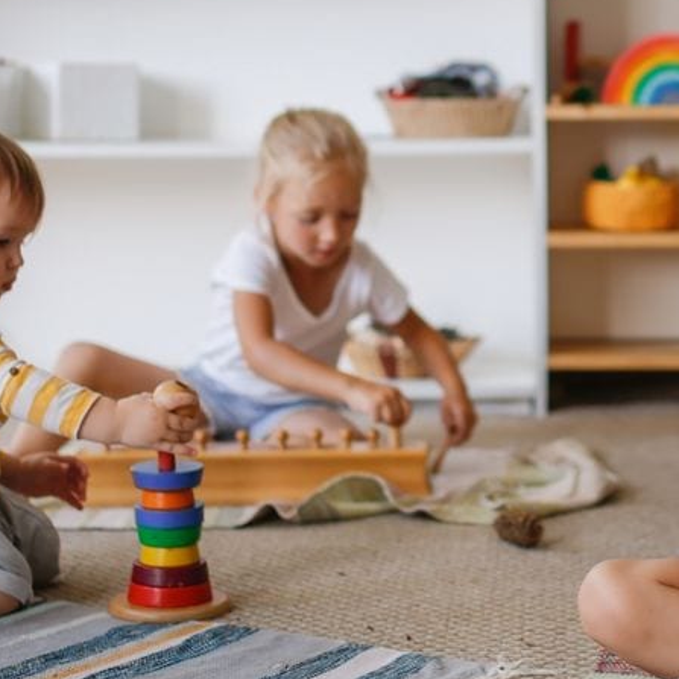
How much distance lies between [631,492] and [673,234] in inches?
34.0

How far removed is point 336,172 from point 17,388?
0.81 m

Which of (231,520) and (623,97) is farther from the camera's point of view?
(623,97)

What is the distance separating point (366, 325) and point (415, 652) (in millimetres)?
1645

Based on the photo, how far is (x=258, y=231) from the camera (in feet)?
8.22

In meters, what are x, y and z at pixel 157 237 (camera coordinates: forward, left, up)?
(3.45, 0.33, 0.18)

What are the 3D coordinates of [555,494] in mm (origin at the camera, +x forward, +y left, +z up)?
(2349, -261, -187)

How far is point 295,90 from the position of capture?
3396 mm

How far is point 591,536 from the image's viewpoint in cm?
215

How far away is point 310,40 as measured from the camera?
133 inches

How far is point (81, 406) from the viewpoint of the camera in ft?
5.53

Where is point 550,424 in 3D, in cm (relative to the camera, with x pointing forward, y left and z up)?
(303, -33, -13)

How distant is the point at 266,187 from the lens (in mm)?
2494

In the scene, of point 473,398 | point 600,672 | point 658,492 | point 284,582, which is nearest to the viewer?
point 600,672

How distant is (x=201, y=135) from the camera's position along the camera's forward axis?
134 inches

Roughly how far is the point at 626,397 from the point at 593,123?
0.48 meters

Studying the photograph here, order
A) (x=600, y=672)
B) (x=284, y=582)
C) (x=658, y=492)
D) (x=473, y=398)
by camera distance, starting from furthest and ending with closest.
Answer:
1. (x=473, y=398)
2. (x=658, y=492)
3. (x=284, y=582)
4. (x=600, y=672)

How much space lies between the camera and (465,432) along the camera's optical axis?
7.92 ft

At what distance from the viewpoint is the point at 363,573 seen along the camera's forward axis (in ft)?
6.44

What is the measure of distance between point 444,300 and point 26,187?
5.45 ft

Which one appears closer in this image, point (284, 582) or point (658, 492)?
point (284, 582)

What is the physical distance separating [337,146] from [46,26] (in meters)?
1.16

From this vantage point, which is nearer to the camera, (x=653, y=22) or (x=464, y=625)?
(x=464, y=625)
